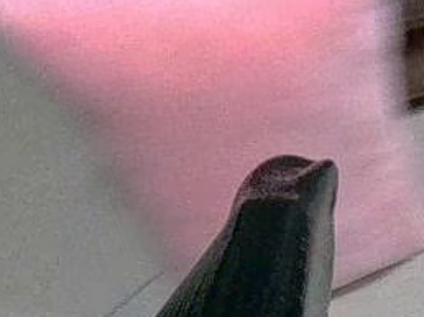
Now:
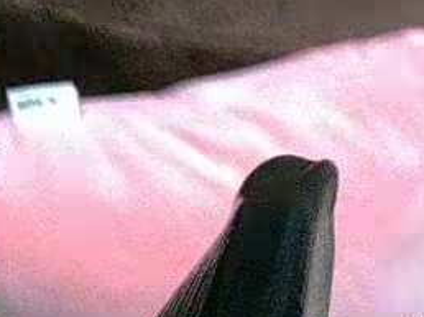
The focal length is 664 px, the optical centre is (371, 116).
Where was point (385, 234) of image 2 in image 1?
[352, 49]
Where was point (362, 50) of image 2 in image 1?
out of view
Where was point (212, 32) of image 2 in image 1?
out of view
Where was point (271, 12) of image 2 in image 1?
out of view
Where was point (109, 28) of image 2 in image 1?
out of view
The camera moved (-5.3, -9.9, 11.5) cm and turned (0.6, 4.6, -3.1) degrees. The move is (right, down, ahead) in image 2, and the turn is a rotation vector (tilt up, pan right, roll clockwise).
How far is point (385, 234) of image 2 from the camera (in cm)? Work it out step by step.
Same point in image 1: (352, 49)
Lens distortion: small
Without the rotation = (352, 49) rotated by (-0.6, -4.6, 3.1) degrees = (302, 53)
Parallax in y = 53 - 234 = -181 px
Pixels from centre = 53 - 116 = -63 px
Depth = (focal length × move down - pixels from centre × move ahead) / parallax = (664 × (-9.9) - (-63) × 11.5) / (-181) = (-6573.6 - (-724.5)) / (-181) = -5849.1 / (-181) = 32.3 cm
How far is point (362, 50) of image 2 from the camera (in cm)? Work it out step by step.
Same point in image 1: out of view, so can't triangulate
Depth ≈ 31.1 cm
